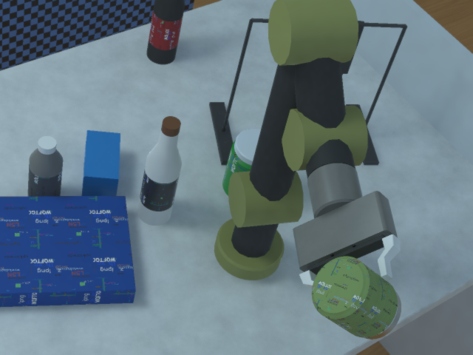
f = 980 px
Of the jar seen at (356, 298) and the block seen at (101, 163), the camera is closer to the jar.
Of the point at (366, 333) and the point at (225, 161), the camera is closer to the point at (366, 333).
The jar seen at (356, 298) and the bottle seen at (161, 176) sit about 51 cm from each other.
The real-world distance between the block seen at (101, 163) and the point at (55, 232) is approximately 16 cm.
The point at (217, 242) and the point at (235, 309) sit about 12 cm from each other.
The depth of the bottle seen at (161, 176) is 164 cm.
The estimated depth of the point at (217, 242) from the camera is 170 cm.
